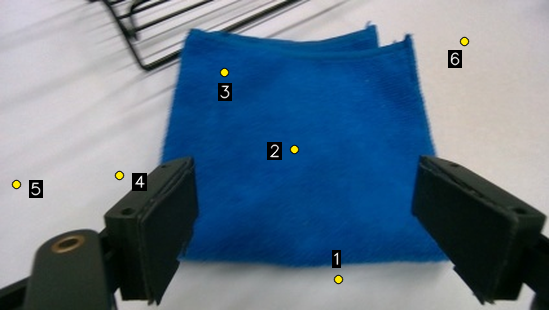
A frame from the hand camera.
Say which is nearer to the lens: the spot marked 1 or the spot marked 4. the spot marked 1
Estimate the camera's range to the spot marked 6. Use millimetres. about 242 mm
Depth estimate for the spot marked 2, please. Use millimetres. about 165 mm
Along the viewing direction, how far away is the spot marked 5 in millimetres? about 161 mm
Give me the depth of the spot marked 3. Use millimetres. about 184 mm
